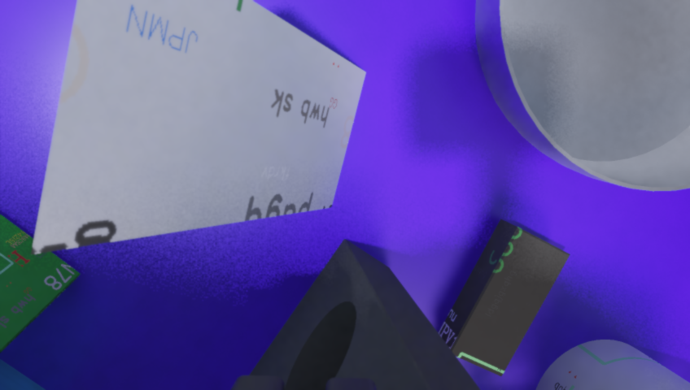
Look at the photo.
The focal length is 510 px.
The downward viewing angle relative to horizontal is 78°.
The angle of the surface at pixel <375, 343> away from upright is 0°.
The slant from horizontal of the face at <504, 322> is 0°.
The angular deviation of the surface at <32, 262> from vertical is 24°.
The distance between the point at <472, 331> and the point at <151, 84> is 17.5 cm.
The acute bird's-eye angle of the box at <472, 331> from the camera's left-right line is 63°.
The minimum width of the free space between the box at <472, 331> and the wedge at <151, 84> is 7.3 cm.
